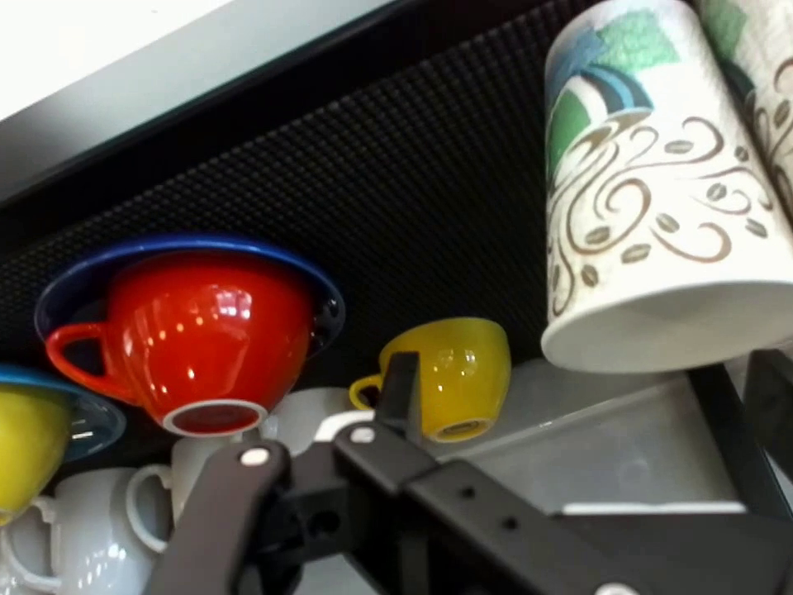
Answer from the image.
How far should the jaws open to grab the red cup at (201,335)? Close to 9.0 cm.
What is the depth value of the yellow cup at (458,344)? Approximately 39.5 cm.
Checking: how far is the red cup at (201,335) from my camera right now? Around 26.0 cm.
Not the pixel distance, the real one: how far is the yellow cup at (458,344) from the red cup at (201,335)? Close to 17.2 cm.
